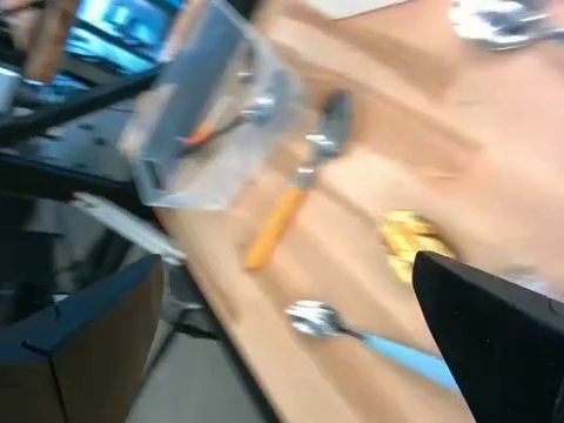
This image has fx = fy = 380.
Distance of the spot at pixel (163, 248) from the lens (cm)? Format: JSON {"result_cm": 48.0}
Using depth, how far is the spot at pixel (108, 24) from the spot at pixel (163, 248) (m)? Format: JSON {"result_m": 2.350}
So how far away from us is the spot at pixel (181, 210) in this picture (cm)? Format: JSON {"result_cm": 49.8}
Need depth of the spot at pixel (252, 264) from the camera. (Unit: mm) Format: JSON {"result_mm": 386}
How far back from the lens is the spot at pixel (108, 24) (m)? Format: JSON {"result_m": 2.279}
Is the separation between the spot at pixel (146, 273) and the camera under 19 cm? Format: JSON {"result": true}
